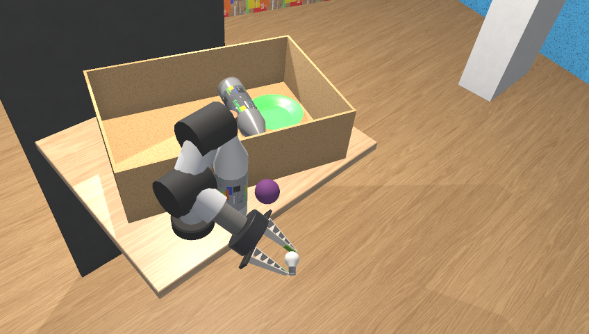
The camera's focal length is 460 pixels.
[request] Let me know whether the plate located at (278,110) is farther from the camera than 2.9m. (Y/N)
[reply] N.
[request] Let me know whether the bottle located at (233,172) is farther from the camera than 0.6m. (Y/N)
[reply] Y.
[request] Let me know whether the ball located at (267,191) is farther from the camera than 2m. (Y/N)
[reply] N.
